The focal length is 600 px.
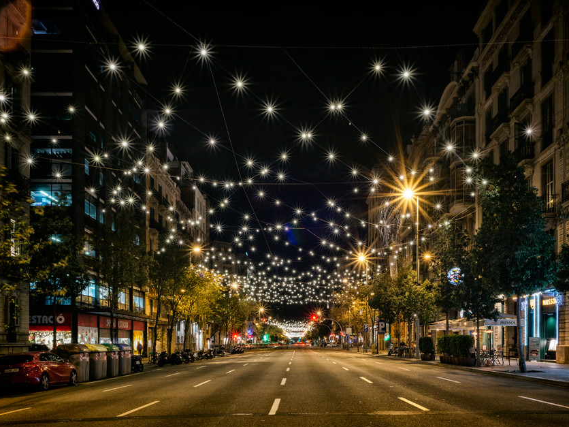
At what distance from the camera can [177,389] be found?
726 inches

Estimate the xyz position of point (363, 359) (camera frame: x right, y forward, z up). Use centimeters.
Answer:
(596, 4531, -1109)

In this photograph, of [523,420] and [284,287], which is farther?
[284,287]

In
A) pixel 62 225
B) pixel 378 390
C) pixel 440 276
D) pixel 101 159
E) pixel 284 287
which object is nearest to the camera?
pixel 378 390

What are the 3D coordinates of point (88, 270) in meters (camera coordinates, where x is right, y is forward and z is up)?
(-15.54, 48.40, -4.54)

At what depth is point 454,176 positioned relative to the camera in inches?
2048

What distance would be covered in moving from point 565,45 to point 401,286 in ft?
76.3

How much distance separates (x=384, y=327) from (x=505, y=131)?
21.4m

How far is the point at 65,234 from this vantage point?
27.1 meters

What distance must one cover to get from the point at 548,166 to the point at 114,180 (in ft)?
118

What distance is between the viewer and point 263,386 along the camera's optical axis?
61.9ft

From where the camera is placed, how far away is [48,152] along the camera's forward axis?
45532 mm

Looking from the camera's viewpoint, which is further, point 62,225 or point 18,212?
point 18,212

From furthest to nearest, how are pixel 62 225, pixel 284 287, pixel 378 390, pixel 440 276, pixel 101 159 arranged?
pixel 284 287, pixel 101 159, pixel 440 276, pixel 62 225, pixel 378 390

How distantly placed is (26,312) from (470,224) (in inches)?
1402

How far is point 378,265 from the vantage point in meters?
71.3

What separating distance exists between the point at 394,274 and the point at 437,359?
33824mm

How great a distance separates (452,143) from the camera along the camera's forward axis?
55147 mm

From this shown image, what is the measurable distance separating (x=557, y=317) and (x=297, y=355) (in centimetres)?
2922

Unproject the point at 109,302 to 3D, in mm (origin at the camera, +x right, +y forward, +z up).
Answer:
(-13306, 46407, -6754)

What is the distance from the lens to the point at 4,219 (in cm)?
2443

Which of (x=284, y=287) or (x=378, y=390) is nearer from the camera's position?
(x=378, y=390)

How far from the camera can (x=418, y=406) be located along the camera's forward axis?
41.7ft
